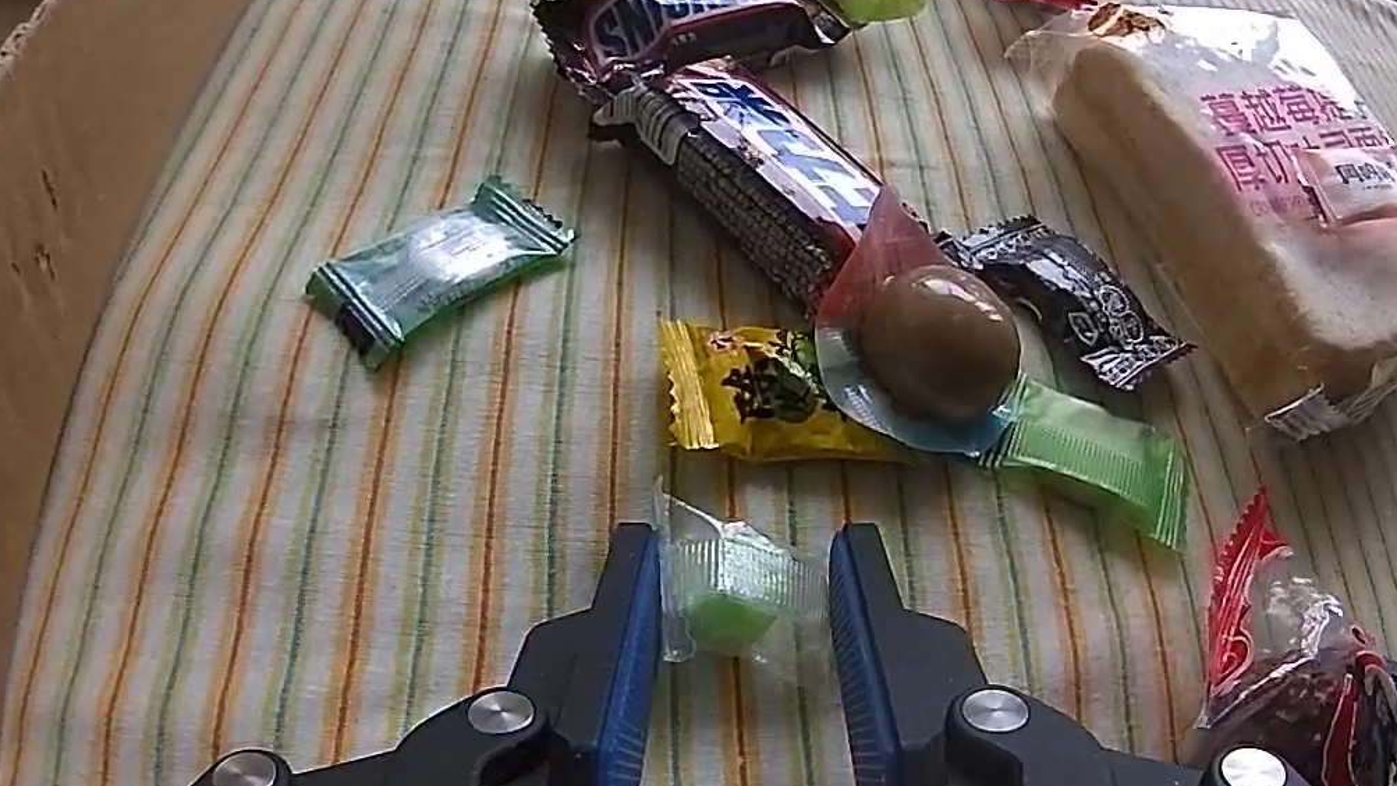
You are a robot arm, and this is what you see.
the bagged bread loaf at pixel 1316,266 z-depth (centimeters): 15.7
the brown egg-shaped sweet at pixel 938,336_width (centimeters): 2.8
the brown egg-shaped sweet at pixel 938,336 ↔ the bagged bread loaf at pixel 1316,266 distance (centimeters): 9.5
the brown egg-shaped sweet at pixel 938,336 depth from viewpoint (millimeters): 140
